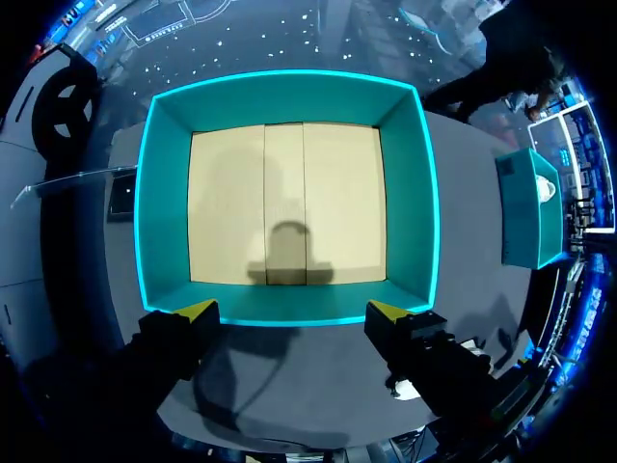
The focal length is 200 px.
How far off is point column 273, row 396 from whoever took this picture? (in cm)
34.1

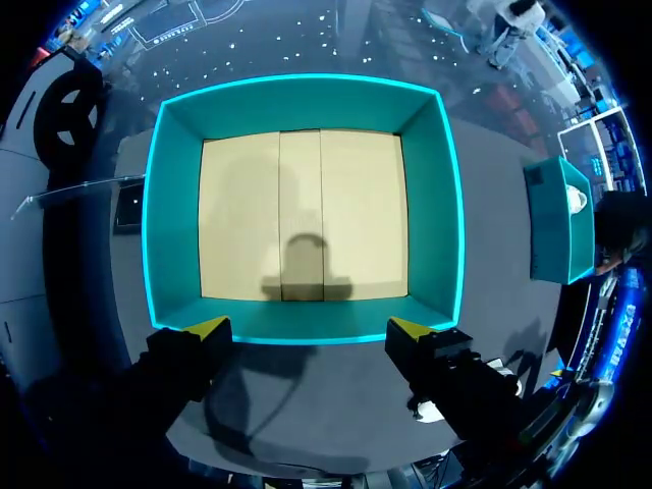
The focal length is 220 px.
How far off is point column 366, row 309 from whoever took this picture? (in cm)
28.8

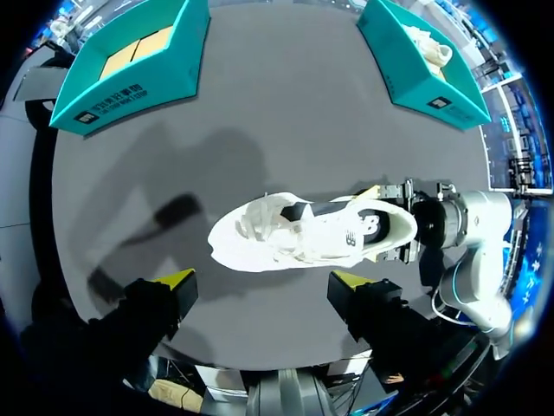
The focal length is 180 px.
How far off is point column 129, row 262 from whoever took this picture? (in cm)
29.2

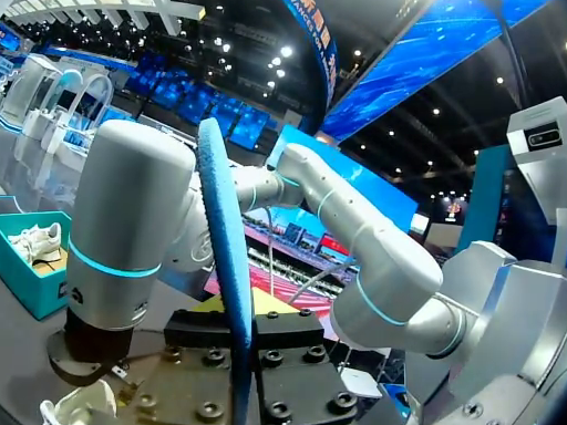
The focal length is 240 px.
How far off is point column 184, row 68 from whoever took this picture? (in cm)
578.8

